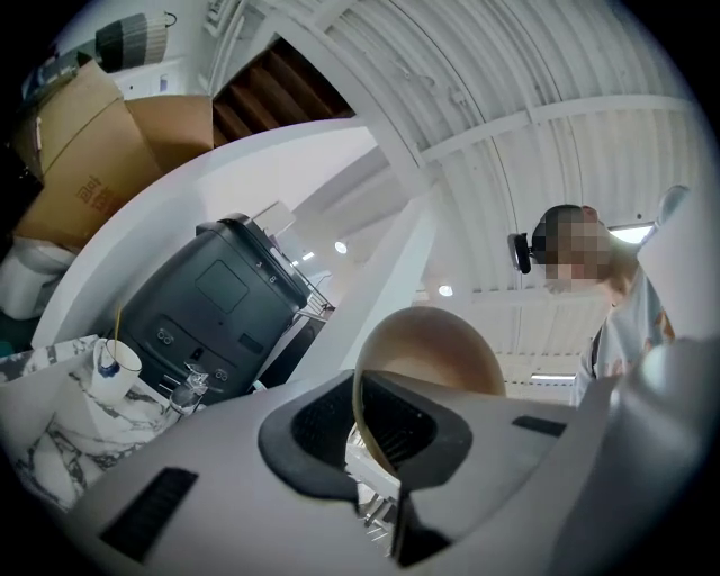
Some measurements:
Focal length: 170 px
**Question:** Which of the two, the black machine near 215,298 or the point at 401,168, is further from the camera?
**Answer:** The point at 401,168

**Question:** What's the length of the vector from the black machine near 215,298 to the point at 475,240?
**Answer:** 7.4ft

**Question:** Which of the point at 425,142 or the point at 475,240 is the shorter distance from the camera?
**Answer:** The point at 425,142

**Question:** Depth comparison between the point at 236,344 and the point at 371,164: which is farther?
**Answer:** The point at 371,164

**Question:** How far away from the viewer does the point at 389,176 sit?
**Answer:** 9.1ft

